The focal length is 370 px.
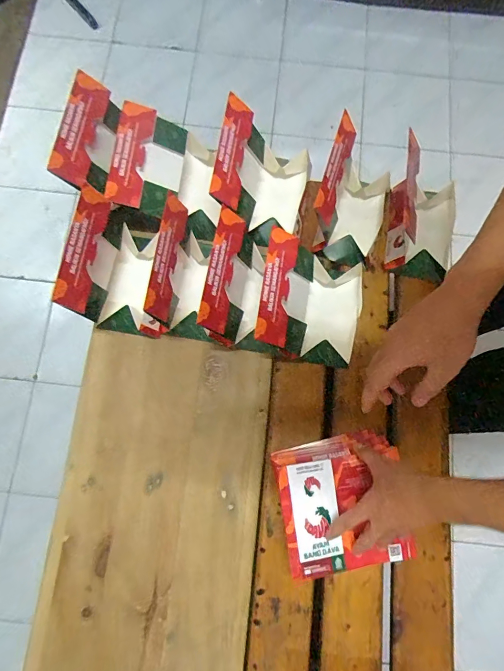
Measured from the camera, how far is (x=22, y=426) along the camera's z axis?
1.05 m

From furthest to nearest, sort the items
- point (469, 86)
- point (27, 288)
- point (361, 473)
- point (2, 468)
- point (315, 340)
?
1. point (469, 86)
2. point (27, 288)
3. point (2, 468)
4. point (315, 340)
5. point (361, 473)

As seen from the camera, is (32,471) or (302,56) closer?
(32,471)

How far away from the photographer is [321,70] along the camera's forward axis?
4.648 ft

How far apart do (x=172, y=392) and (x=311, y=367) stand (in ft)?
0.78

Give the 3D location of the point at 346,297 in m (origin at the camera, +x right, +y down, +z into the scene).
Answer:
(0.166, -0.067, 0.658)

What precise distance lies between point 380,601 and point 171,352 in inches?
19.68

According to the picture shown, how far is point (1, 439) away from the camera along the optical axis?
1038 millimetres

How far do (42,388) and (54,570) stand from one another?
646mm

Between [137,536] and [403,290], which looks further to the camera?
[403,290]

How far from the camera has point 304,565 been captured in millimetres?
532

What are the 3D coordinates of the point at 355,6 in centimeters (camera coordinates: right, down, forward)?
(40.1, -127.9, 145.1)

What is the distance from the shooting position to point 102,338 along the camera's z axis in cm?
62.4

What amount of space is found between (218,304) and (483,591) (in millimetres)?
1142

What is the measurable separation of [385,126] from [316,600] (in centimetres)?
150.2

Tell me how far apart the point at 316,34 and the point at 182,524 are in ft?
5.79

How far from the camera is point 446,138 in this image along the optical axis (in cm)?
135.5

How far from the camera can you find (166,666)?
0.54 meters

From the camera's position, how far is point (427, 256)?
2.148ft

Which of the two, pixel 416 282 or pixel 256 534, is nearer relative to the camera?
pixel 256 534

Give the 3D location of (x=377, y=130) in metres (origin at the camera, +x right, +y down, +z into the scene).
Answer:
(0.464, -0.763, 1.387)

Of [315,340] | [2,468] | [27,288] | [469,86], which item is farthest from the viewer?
[469,86]

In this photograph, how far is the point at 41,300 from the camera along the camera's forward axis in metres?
1.14
